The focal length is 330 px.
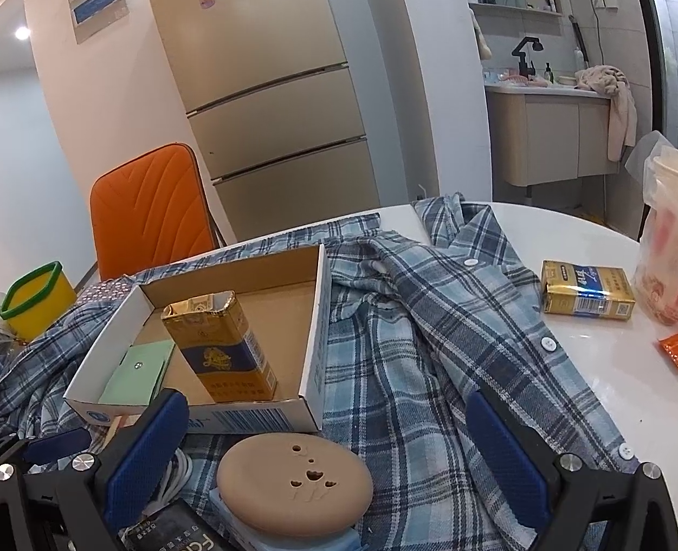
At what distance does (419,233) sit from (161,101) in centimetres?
145.5

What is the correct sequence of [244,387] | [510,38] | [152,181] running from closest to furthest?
[244,387] < [152,181] < [510,38]

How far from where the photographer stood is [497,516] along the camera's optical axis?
12.1 cm

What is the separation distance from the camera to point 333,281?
34.1 cm

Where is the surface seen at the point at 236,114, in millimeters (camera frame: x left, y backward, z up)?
(308, -901, 497)

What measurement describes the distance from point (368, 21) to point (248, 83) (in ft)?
2.587

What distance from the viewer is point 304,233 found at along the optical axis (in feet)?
1.507

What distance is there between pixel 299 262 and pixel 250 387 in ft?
0.492

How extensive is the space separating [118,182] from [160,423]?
65.6 centimetres

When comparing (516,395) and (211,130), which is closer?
(516,395)

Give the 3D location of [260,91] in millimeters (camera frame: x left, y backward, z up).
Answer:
(230, -872, 557)

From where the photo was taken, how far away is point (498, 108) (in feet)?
3.592

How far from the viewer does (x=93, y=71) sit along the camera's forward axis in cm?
105.8

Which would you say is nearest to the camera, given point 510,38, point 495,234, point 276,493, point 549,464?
point 549,464

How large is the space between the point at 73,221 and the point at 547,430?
11.946 ft

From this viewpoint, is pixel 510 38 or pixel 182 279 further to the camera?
pixel 510 38

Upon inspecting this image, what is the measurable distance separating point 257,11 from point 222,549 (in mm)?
1125

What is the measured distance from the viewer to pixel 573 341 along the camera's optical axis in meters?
0.210

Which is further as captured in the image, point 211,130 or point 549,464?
point 211,130

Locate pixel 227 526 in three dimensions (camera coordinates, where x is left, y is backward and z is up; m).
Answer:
(0.057, -0.129, -0.129)

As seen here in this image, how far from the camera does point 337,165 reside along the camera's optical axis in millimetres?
1026

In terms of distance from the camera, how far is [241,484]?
0.427ft

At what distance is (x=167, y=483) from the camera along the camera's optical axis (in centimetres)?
17.1
